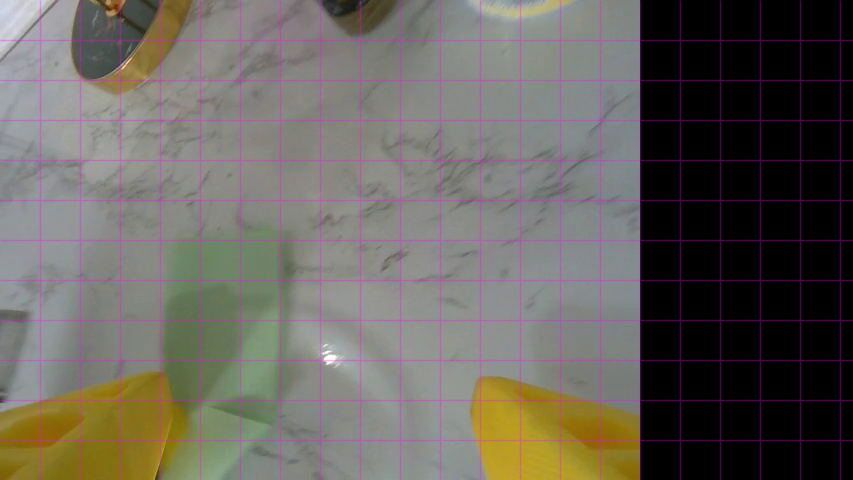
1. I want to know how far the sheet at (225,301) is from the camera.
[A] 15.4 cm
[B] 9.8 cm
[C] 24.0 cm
C
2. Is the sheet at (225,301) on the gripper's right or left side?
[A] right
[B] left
B
